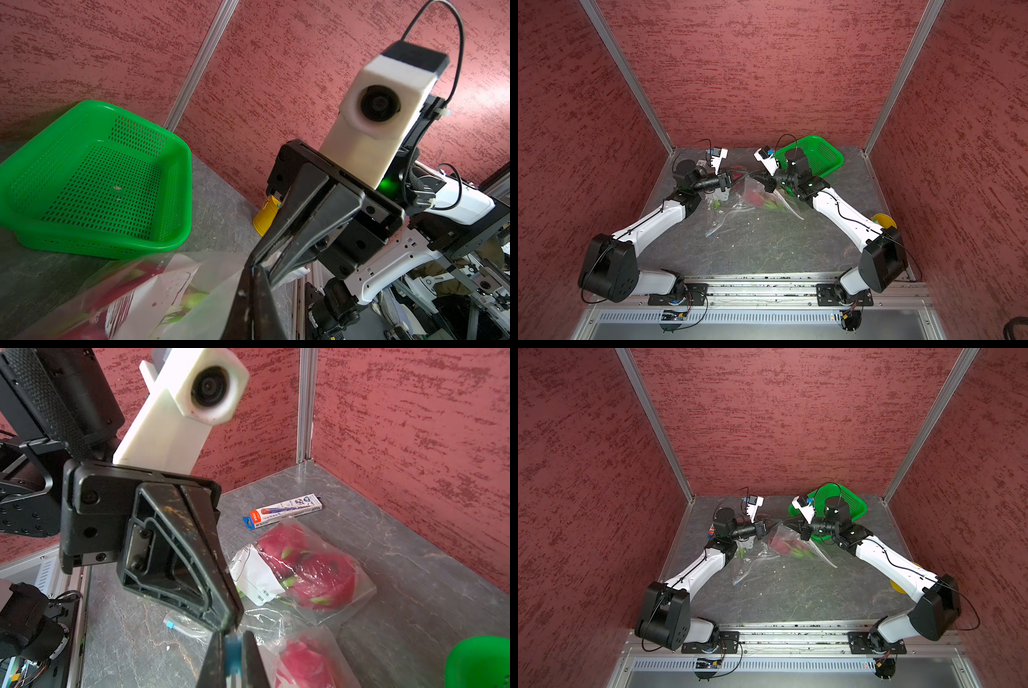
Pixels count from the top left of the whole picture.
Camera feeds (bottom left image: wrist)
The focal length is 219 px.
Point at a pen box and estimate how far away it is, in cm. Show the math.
Position in the image: (284, 509)
Edge pixels: (244, 521), (319, 500)
Size in pixels = √((319 - 244)² + (521 - 500)²) = 78 px
True size ≈ 20.4 cm
Depth = focal length · true size / size in pixels = 219 · 20.4 / 78 = 57.3 cm
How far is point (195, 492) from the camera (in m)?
0.138
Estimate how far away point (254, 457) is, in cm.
73.0
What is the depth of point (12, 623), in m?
0.320
